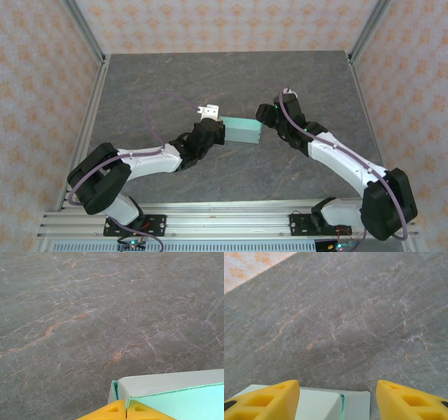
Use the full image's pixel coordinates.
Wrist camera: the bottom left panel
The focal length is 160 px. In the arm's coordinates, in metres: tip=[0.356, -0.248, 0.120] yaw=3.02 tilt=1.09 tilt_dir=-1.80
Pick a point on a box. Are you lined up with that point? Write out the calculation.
Box: at (192, 405)
Going straight down, the gripper lands at: (126, 410)
Offset right in the picture ≈ 0.042 m
Offset up in the picture ≈ 0.004 m
Picture right, in the arm's axes = (cos(yaw), sin(yaw)) = (cos(3.02), sin(3.02)) = (-0.993, 0.121)
Picture up, in the arm's axes = (-sin(yaw), cos(yaw)) = (-0.121, -0.993)
Move = offset right × picture right + offset up × picture up = 0.042 × (-0.993, 0.121) + 0.004 × (-0.121, -0.993) = (-0.042, 0.001) m
Goal = tip + move = (0.356, -0.248) + (-0.042, 0.001) = (0.314, -0.247) m
Distance to move = √((-0.042)² + 0.001²) = 0.042 m
Lined up (within 0.02 m)? 0.042 ≥ 0.02, so no
